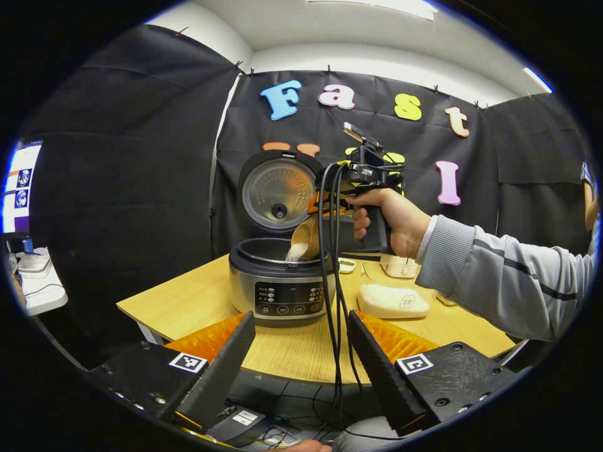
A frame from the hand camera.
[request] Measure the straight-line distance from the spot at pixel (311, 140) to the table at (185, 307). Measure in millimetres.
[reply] Roughly 1032mm.
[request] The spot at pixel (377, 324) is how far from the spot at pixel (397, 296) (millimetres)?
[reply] Roughly 327mm.
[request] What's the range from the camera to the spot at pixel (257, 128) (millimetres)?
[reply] Roughly 1020mm.
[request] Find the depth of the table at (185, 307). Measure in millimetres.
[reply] Roughly 337mm.
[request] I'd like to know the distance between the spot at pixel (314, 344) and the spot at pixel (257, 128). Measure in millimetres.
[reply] Roughly 1174mm.
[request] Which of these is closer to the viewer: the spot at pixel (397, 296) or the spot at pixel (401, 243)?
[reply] The spot at pixel (401, 243).
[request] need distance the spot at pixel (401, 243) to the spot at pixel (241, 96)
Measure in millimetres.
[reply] Roughly 1314mm.
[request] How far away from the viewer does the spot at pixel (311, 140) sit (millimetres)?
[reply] Roughly 1011mm.
